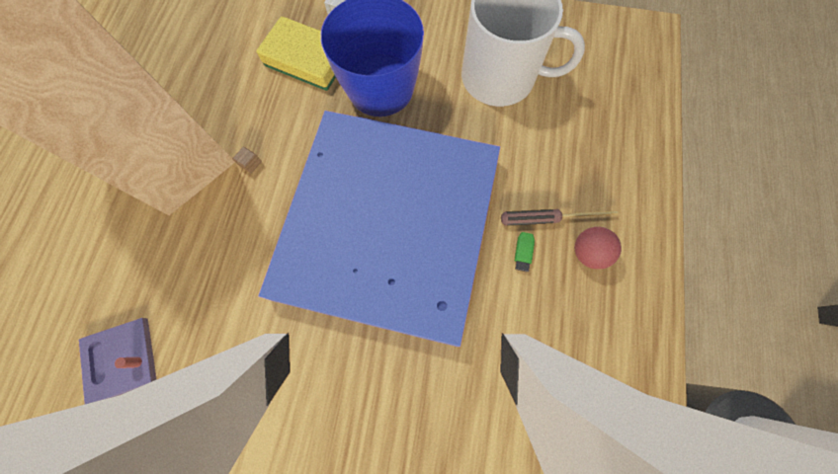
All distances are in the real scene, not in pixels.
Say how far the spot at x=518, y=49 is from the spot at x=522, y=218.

0.165 m

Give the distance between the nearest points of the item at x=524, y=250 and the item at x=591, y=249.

0.039 m

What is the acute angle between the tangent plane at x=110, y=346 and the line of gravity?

90 deg

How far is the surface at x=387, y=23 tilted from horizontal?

82 deg

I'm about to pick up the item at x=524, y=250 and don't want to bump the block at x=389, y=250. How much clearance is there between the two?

0.039 m

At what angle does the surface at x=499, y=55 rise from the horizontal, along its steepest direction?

90 deg

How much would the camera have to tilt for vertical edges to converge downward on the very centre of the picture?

17 deg

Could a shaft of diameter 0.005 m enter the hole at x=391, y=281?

Yes

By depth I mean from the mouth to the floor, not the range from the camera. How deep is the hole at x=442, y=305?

0.005 m

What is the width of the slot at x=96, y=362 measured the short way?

0.013 m

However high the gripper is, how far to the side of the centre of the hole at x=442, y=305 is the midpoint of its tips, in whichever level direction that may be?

0.049 m

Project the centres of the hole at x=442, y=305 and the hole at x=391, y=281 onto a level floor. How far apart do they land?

0.053 m

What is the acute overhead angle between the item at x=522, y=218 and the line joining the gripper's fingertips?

3 deg

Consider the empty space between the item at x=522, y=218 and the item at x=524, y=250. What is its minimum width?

0.007 m

